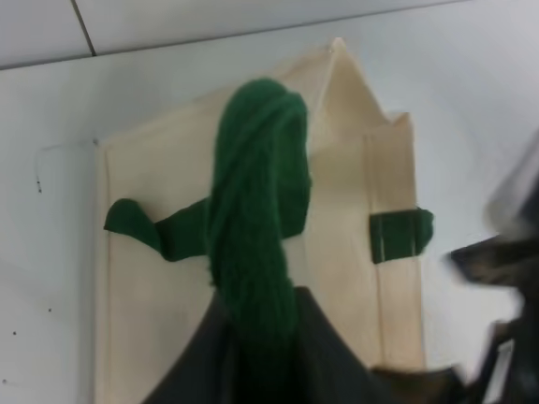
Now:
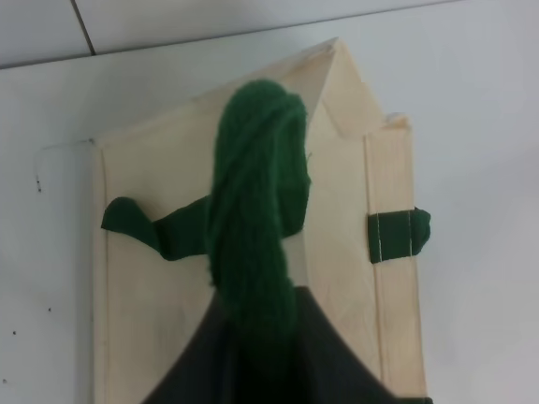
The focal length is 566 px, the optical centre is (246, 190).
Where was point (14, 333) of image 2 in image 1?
[14, 333]
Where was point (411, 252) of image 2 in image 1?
[414, 253]
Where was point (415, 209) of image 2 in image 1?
[418, 208]
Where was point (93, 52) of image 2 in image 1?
[93, 53]
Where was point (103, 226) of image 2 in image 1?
[106, 228]
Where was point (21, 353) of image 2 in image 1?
[23, 354]
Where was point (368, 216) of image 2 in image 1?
[370, 216]
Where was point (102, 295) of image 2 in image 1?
[104, 296]
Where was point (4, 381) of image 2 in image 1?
[5, 383]
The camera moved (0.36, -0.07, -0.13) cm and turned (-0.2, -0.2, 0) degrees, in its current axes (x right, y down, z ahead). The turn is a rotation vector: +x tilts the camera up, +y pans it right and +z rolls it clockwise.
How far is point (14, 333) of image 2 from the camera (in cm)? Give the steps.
Match in image 1: (14, 333)
Lens distortion: small
Corrected for the turn = (14, 333) rotated by (0.2, 0.2, 0) degrees = (17, 331)
Parallax in x = 17 - 14 = 3 px, too small to triangulate
Depth ≈ 44.3 cm
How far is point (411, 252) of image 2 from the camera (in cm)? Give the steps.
Match in image 1: (414, 253)
Lens distortion: small
Corrected for the turn = (414, 253) rotated by (0.2, 0.2, 0) degrees = (416, 251)
Parallax in x = 416 - 411 = 5 px, too small to triangulate
Depth ≈ 45.5 cm
